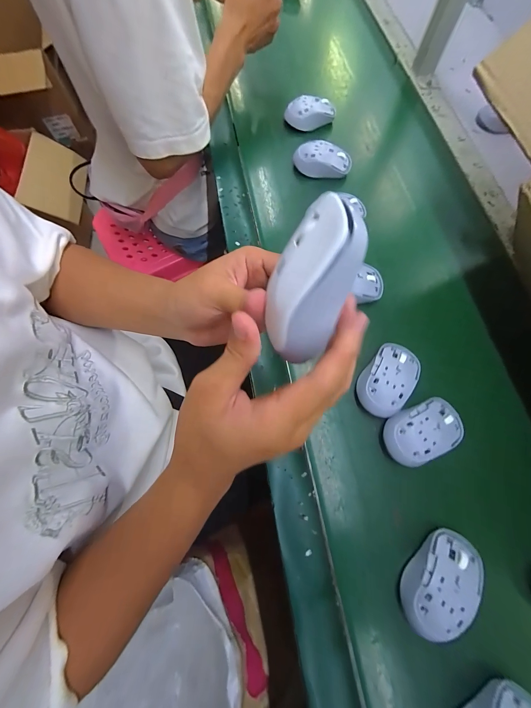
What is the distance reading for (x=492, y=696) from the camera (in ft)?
0.836

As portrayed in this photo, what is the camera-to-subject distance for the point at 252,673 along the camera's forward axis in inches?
16.56

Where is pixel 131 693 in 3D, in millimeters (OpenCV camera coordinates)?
(-232, 590, 477)

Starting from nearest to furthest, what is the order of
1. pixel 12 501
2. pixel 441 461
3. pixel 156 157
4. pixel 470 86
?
pixel 12 501 < pixel 441 461 < pixel 156 157 < pixel 470 86

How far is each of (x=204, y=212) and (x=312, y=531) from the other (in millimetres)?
647

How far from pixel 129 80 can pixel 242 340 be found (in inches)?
16.02

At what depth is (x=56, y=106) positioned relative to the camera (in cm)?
106.8

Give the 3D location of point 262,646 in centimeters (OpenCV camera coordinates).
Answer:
(-0.5, 49.9, 46.9)

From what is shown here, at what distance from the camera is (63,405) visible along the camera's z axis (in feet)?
0.879

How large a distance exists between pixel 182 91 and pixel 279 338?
40.2cm

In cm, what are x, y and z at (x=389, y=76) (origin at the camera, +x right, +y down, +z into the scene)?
(27.2, -60.7, 60.1)

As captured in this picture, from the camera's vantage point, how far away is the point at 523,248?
42.4cm

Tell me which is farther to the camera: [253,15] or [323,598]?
[253,15]

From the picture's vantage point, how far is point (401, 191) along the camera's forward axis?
50.3 centimetres

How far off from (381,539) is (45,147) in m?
1.553

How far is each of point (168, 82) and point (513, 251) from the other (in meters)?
0.557

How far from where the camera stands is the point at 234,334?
16.3cm

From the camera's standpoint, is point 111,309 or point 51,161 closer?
point 111,309

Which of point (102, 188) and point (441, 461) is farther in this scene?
point (102, 188)

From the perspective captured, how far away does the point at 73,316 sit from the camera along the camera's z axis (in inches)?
13.27

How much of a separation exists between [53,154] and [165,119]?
40.88 inches

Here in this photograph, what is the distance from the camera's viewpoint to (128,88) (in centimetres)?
34.7

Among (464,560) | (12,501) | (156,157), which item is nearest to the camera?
(12,501)
